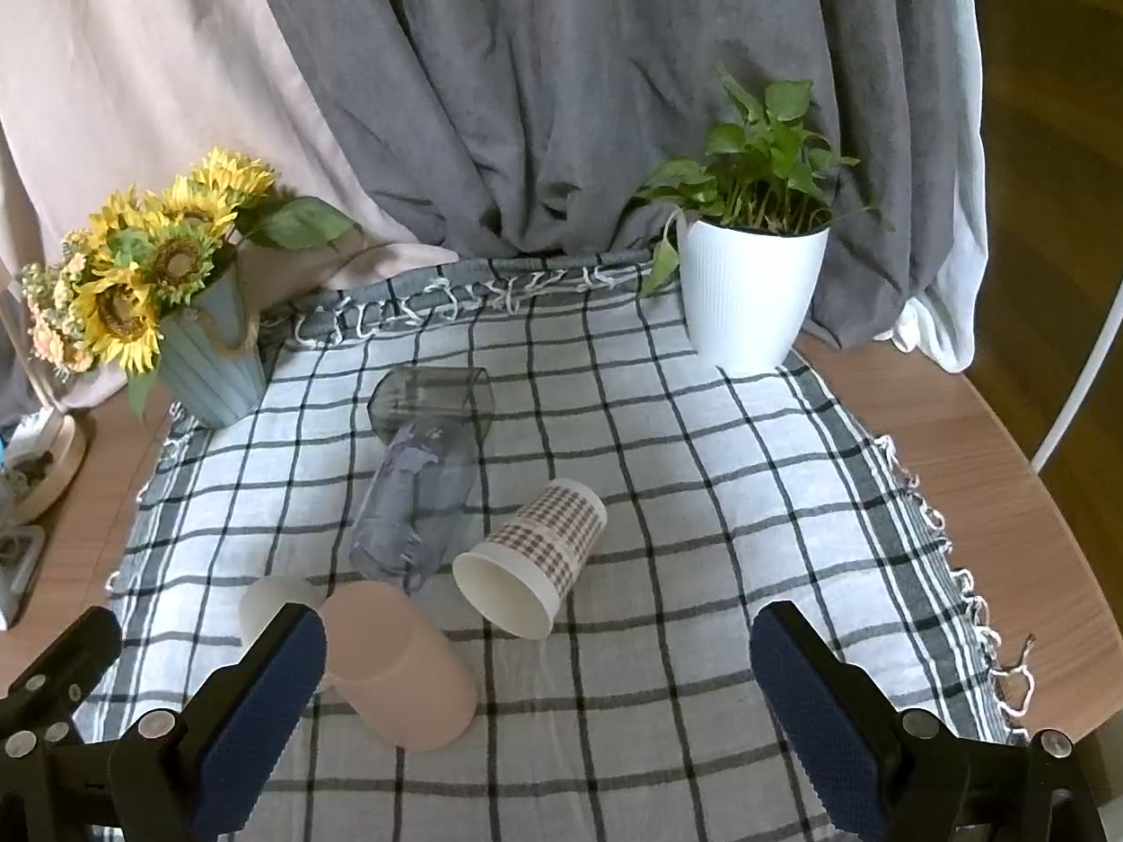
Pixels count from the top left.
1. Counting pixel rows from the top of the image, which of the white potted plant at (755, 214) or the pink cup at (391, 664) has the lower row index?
the white potted plant
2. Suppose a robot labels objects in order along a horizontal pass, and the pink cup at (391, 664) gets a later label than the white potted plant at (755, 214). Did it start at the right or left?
right
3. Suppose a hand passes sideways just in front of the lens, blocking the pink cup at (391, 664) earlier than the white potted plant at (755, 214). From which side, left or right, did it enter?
left
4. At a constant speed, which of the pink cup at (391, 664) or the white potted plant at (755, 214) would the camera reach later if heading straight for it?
the white potted plant
